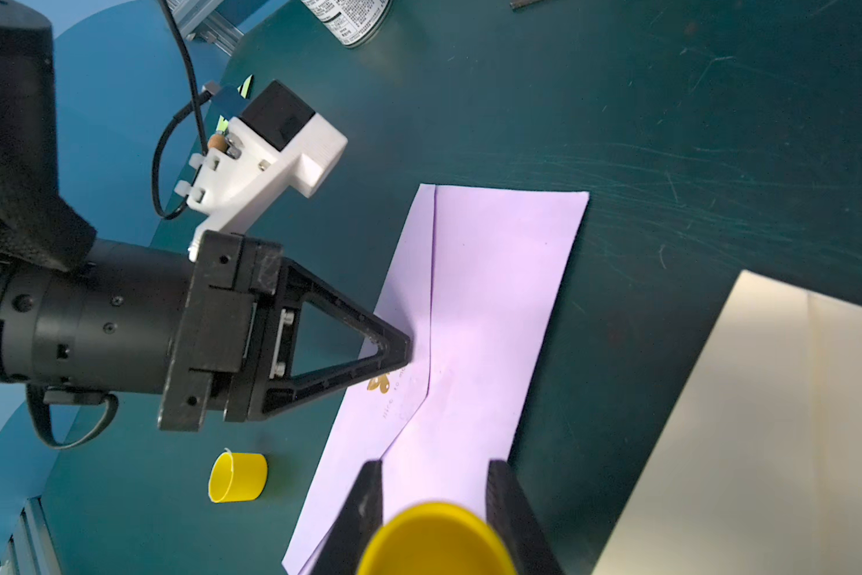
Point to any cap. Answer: column 237, row 477
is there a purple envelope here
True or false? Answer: True
